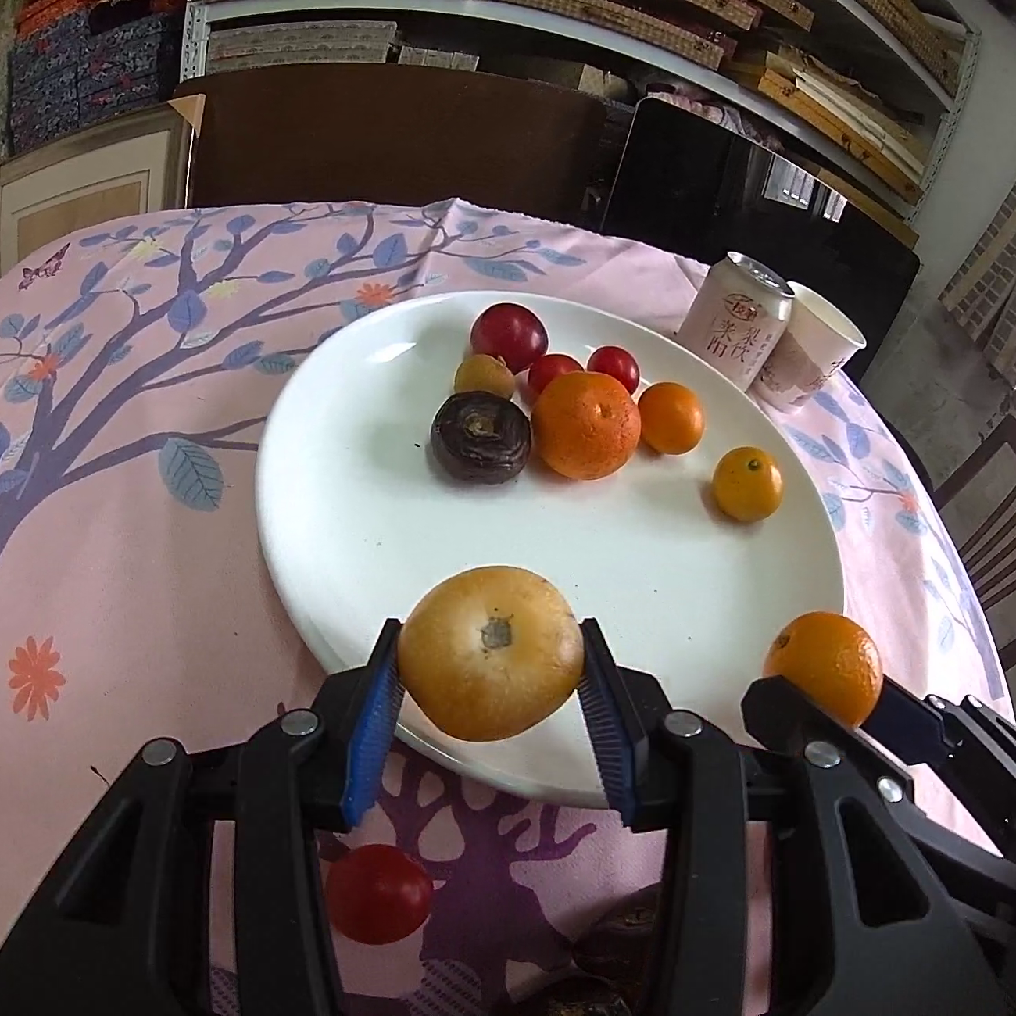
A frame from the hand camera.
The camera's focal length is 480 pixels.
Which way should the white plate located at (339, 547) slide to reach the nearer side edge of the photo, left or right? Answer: left
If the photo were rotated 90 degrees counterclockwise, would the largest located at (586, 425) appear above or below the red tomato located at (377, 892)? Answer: above
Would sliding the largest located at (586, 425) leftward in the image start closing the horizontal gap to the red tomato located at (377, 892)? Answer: yes
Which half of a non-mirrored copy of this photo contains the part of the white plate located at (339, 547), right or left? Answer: left
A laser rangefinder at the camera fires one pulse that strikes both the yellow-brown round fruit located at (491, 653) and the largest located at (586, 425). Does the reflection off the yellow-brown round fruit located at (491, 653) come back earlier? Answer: yes
